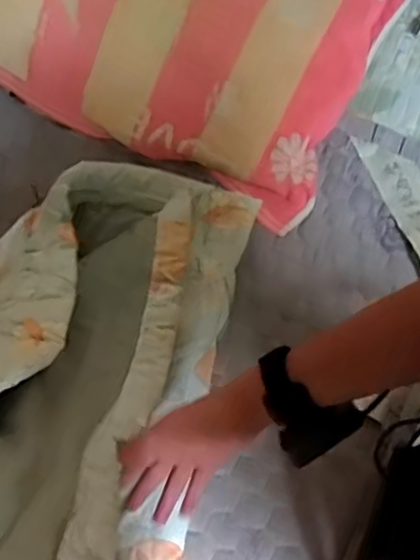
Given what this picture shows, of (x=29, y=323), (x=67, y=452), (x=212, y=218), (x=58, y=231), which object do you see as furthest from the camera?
(x=212, y=218)

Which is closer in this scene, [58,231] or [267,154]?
[58,231]

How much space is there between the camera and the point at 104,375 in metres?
0.575

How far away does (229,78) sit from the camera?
30.38 inches

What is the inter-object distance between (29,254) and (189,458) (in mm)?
271

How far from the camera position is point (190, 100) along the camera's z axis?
31.60 inches

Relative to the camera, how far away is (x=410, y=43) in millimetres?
803

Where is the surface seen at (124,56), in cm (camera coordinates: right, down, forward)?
(-11.0, -28.8, 79.4)

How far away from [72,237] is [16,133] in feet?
0.711

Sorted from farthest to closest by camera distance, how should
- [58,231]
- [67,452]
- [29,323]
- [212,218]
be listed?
[212,218] → [58,231] → [29,323] → [67,452]

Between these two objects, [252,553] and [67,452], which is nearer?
[67,452]

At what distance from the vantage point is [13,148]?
0.771 meters

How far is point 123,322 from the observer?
0.636 metres

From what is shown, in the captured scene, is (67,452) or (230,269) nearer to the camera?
(67,452)

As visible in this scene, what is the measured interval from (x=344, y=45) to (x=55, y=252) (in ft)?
1.461

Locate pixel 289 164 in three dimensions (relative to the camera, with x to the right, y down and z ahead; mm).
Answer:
(94, -138, 746)

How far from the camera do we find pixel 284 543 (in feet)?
2.185

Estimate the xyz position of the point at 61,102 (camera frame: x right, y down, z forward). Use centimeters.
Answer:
(-18.4, -22.0, 76.3)

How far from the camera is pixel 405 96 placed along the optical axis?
2.613 ft

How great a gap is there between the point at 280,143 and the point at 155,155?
0.157 m

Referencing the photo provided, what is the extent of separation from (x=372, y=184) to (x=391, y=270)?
4.21 inches

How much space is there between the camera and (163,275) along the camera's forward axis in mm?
668

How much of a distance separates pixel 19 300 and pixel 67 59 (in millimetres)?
332
